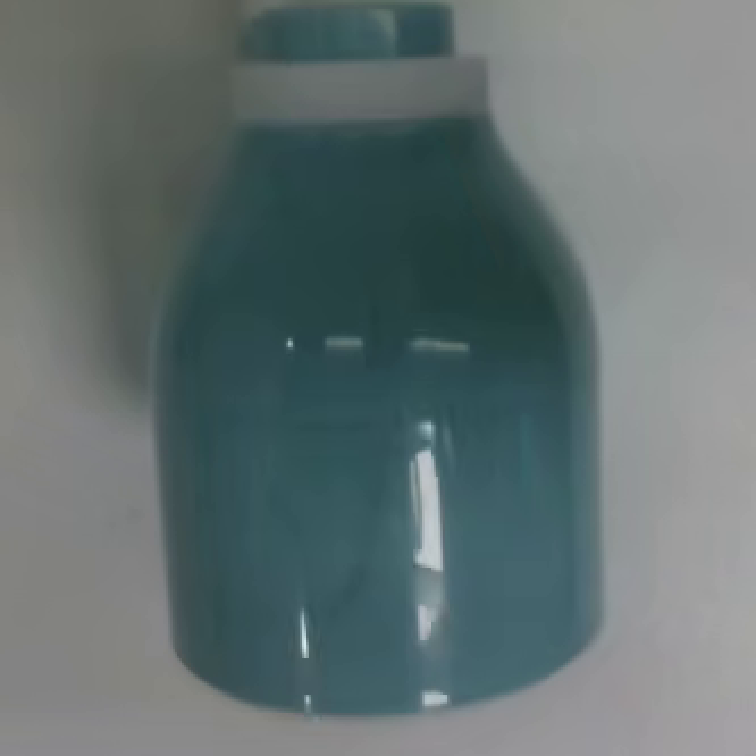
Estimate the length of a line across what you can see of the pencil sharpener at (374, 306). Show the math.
Real size: about 8.7 cm
Edge pixels: (368, 3), (383, 713)
Size in pixels = sqrt((383 - 368)^2 + (713 - 3)^2) = 710 px
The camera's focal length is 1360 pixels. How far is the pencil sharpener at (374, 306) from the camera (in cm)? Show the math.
Distance from the camera = focal length * real size / size in pixels = 1360 * 8.7 / 710 = 16.7 cm
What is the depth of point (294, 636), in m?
0.17
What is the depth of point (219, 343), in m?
0.17
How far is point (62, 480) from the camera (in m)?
0.26
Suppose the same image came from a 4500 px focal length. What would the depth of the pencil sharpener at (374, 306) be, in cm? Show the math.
Distance from the camera = focal length * real size / size in pixels = 4500 * 8.7 / 710 = 55.1 cm
